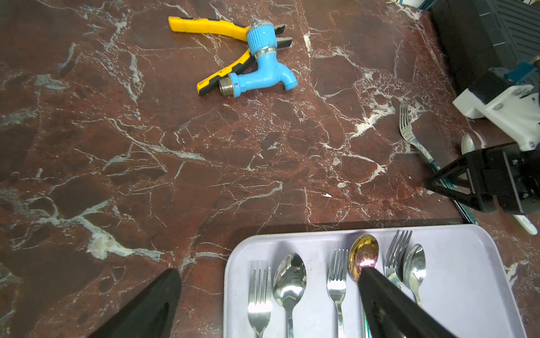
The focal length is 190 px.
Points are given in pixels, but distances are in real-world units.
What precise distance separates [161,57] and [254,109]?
0.454 ft

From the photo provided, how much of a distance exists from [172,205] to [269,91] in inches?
7.52

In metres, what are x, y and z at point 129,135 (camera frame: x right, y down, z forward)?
(-0.159, -0.034, 0.216)

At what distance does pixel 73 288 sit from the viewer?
0.553ft

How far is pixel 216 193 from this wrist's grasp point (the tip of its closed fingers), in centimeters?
14.1

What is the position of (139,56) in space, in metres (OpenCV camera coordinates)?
(-0.169, -0.136, 0.246)

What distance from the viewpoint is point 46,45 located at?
222 mm

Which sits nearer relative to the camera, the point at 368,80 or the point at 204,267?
the point at 204,267

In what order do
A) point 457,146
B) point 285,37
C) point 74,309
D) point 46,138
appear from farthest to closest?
point 457,146
point 285,37
point 46,138
point 74,309

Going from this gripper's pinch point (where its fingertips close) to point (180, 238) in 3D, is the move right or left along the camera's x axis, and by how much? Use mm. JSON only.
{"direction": "left", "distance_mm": 94}

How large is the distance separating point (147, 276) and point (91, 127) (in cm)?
16.3

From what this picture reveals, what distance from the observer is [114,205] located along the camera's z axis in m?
0.193

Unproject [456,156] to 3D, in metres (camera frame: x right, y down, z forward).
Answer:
(0.322, -0.019, 0.327)

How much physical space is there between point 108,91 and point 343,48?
0.362 m

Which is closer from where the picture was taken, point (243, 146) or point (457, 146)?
point (243, 146)

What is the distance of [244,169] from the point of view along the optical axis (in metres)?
0.235

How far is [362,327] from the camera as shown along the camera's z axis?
0.694 feet

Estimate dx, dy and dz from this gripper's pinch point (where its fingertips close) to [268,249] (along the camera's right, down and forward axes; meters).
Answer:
(-0.001, 0.035, 0.117)

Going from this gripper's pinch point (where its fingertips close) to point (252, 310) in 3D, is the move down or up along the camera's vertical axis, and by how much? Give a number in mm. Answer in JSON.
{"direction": "down", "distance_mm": 84}

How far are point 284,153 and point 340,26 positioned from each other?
0.274 m

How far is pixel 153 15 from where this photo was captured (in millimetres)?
268

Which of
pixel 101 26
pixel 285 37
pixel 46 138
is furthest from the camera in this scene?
pixel 285 37

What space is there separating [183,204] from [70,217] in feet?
0.332

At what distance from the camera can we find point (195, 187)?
0.708 feet

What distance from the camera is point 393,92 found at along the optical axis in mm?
336

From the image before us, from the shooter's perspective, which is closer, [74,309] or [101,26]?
[74,309]

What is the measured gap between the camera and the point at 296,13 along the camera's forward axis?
13.23 inches
